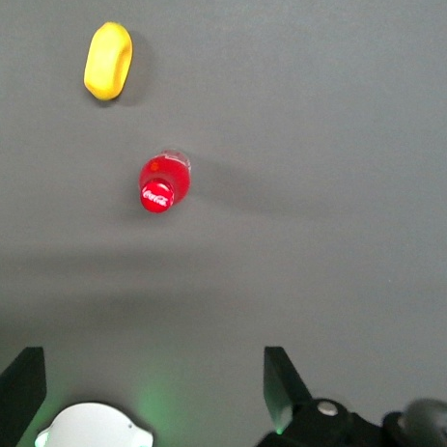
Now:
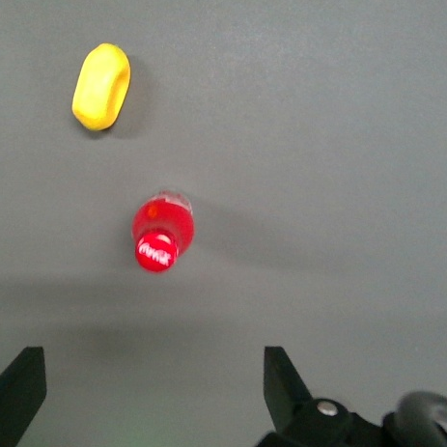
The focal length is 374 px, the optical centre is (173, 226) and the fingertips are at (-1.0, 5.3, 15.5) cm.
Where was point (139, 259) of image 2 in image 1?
[143, 202]
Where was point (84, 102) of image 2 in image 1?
[94, 75]
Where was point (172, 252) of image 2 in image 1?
[169, 196]
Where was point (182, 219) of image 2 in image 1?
[180, 172]
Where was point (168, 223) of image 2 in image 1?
[167, 175]
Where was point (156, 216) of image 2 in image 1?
[157, 170]
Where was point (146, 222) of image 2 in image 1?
[149, 174]
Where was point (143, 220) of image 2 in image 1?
[147, 173]
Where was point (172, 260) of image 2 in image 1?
[169, 202]
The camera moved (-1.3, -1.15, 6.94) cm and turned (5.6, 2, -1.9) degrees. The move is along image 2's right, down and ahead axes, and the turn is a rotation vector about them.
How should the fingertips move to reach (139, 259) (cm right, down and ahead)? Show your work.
Same point in image 1: (143, 202)
Lens distortion: small
Without the rotation = (143, 202) rotated by (-5.6, -2, 1.9) degrees = (130, 237)
Parallax in y = 237 − 259 = -22 px
Pixels from centre = 237 − 226 = 11 px
Depth = (focal length × move down − pixels from centre × move ahead) / parallax = (374 × (-1.15) − 11 × 6.94) / (-22) = (-430.1 − 76.34) / (-22) = -506.44 / (-22) = 23.0 cm
Right of the camera = (x − centre x) × depth / focal length = (139 − 173) × 23.0 / 374 = -2.1 cm
Down from the camera = (y − centre y) × depth / focal length = (259 − 226) × 23.0 / 374 = 2.0 cm
Offset = (right, down, depth) − fingertips = (-2.1, 2.0, 23.0) − (-1.0, 5.3, 15.5) = (-1.1, -3.3, 7.5) cm
Between the fingers? no
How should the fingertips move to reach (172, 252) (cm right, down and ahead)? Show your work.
Same point in image 1: (169, 196)
Lens distortion: small
Without the rotation = (169, 196) rotated by (-5.6, -2, 1.9) degrees = (156, 232)
Parallax in y = 232 − 252 = -20 px
Pixels from centre = 232 − 226 = 6 px
Depth = (focal length × move down − pixels from centre × move ahead) / parallax = (374 × (-1.15) − 6 × 6.94) / (-20) = (-430.1 − 41.64) / (-20) = -471.74 / (-20) = 23.6 cm
Right of the camera = (x − centre x) × depth / focal length = (172 − 173) × 23.6 / 374 = -0.1 cm
Down from the camera = (y − centre y) × depth / focal length = (252 − 226) × 23.6 / 374 = 1.6 cm
Offset = (right, down, depth) − fingertips = (-0.1, 1.6, 23.6) − (-1.0, 5.3, 15.5) = (0.9, -3.7, 8.1) cm
Between the fingers? no
